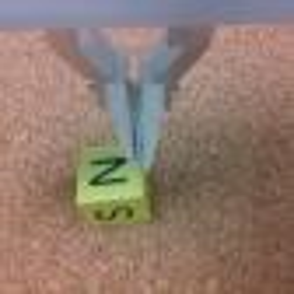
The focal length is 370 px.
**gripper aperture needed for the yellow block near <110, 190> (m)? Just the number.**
0.037

